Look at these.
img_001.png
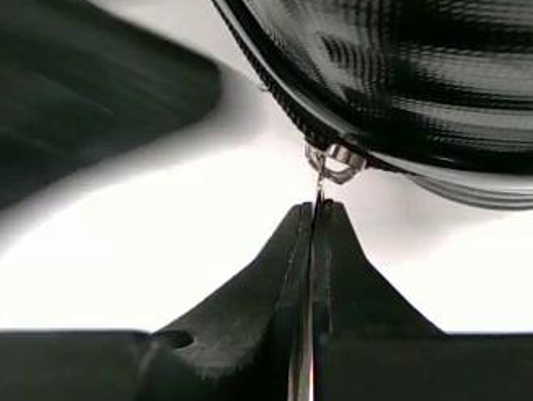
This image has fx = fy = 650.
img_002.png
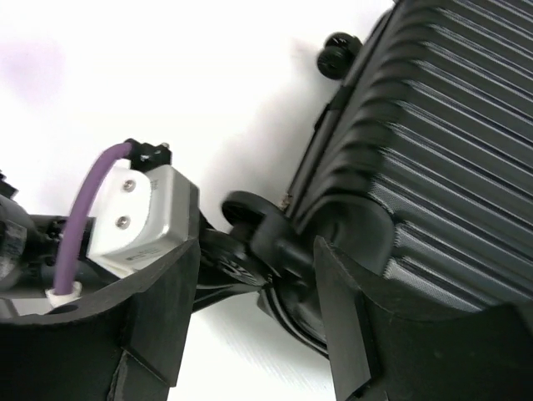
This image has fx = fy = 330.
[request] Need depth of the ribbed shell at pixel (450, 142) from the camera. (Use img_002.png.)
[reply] around 232 mm
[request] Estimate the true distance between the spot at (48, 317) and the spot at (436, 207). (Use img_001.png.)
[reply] around 156 mm
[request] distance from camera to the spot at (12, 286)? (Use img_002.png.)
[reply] around 178 mm
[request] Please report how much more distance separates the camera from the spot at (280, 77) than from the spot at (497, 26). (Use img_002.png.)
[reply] around 205 mm
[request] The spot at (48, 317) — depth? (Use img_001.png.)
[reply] around 267 mm
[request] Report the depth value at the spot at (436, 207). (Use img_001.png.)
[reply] around 229 mm
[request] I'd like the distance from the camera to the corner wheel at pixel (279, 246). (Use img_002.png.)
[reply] around 206 mm
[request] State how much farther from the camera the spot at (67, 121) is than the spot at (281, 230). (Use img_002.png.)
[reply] around 204 mm
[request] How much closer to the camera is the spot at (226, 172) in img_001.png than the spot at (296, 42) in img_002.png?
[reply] 251 mm
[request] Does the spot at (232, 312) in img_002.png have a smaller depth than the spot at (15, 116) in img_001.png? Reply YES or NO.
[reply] NO
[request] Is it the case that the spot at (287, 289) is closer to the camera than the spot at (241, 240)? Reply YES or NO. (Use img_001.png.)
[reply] YES
